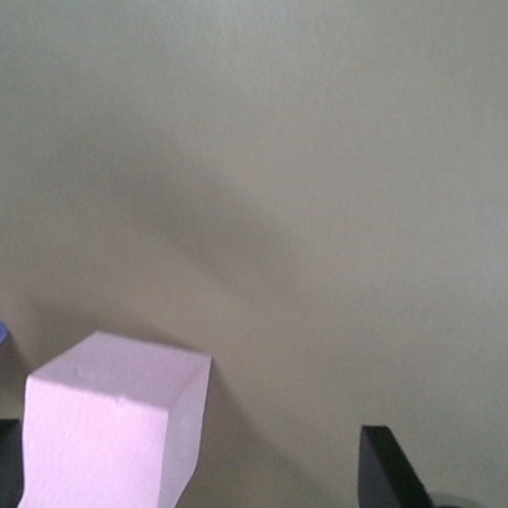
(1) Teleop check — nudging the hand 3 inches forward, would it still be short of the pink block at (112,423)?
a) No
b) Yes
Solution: a
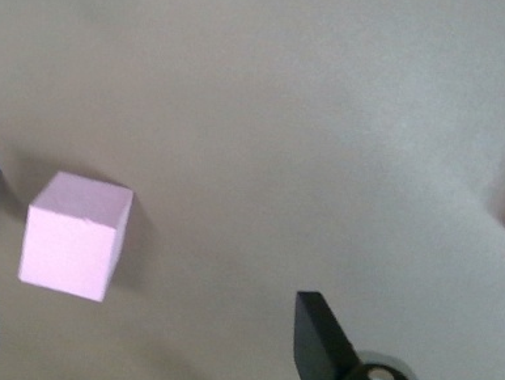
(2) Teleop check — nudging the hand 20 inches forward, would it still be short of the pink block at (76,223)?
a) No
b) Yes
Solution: a
